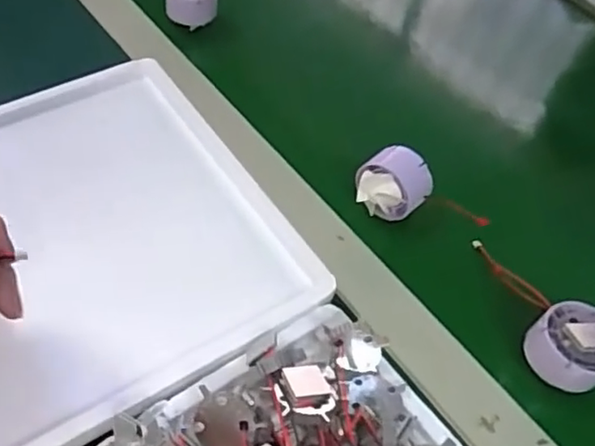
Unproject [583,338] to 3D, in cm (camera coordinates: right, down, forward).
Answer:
(15.9, 6.6, 37.4)

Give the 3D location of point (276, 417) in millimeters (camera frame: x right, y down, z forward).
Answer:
(-12, 101, 320)

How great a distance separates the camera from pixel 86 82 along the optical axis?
46.2 centimetres

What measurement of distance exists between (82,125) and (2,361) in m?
0.190

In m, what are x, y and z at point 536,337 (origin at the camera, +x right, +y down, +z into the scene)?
(0.139, 0.068, 0.390)

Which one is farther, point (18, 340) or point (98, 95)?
point (98, 95)

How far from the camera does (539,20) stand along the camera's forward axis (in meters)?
2.279

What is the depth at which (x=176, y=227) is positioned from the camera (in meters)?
0.423

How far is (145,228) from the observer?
16.53 inches

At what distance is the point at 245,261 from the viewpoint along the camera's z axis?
40.6cm

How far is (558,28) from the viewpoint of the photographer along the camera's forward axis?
2229 mm

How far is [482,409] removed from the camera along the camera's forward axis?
37.8cm

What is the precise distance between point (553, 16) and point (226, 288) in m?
2.182

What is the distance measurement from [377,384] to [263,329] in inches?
2.80

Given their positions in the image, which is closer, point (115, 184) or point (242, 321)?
point (242, 321)

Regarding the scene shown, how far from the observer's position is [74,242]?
408 mm

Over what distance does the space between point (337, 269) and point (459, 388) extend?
0.355ft

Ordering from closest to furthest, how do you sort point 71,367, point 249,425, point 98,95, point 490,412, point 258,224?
point 249,425, point 71,367, point 490,412, point 258,224, point 98,95

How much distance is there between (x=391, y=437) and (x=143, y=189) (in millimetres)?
240

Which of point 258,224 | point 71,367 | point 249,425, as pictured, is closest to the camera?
point 249,425

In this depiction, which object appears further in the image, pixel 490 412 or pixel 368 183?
pixel 368 183

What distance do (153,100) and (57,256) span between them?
0.145m

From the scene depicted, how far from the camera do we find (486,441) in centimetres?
36.6
